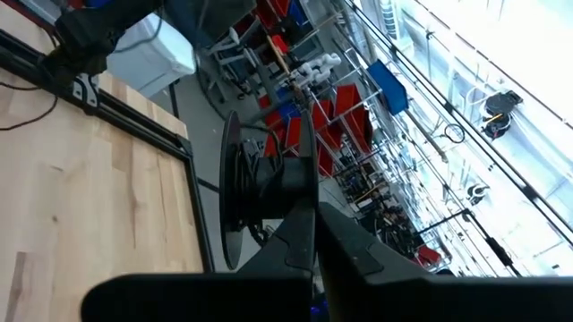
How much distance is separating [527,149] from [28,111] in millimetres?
4738

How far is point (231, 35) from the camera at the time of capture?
277.3cm

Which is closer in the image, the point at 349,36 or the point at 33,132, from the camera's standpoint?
the point at 33,132

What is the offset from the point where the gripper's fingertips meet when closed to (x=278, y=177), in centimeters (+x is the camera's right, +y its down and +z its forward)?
(-1.4, -1.3, 0.7)

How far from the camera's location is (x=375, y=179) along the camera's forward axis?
492.5 centimetres

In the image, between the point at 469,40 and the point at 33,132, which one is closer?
the point at 33,132

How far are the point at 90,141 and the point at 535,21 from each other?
12.802 ft

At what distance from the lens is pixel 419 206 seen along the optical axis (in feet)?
15.088

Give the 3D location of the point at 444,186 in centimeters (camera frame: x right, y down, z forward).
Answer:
(241.6, 36.7, 444.1)

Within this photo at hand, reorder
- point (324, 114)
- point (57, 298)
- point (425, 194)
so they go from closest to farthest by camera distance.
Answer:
point (57, 298) → point (324, 114) → point (425, 194)

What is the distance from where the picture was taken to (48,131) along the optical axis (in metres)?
0.508

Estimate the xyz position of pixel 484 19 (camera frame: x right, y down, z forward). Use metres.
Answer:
(2.312, -1.686, 3.364)

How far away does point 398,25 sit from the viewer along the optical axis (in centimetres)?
474.7

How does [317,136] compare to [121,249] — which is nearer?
[121,249]

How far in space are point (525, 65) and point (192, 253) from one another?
4.056 metres

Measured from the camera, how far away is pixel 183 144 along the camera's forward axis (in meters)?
0.847

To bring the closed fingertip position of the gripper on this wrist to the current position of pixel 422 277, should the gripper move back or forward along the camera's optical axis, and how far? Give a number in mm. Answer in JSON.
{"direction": "back", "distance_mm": 69}

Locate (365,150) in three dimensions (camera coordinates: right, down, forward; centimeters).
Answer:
(100.3, -15.5, 372.9)

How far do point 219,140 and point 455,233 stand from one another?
3.621 m

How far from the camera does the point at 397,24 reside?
4742mm

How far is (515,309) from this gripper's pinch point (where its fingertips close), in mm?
75

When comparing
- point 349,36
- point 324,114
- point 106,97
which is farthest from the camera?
point 349,36

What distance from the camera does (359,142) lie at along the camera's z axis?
361.6 cm

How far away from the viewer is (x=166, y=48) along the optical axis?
160.1 cm

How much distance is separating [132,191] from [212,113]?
2931mm

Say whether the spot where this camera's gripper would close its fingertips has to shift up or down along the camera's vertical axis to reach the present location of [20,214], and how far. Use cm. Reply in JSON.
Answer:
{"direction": "down", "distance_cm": 5.3}

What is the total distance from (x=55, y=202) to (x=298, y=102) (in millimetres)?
3327
